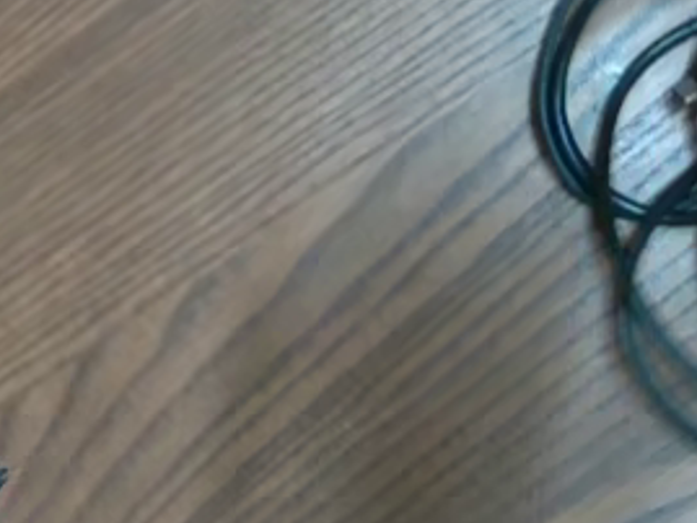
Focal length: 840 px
Camera-to-spot at 312,270 range? No need to be exact.
268 millimetres
How far from the camera would you say the spot at 99,384 is? No need to be exact.
288 millimetres
Measure the straight-line distance from the spot at 146,135 to the spot at 110,516. No need to be exact.
127 millimetres
How far is the spot at 146,135 from where the picture was taken? No need to be exact.
279 millimetres
Estimate how far the spot at 99,384 lies from the spot at 361,211 in the physical scene. No need to be exact.
106 millimetres
How far does the spot at 117,257 lie from the point of view of this shot? No need to be exact.
284 millimetres
Distance between the spot at 117,257 and the spot at 312,270 please
No need to be exact.
67 millimetres
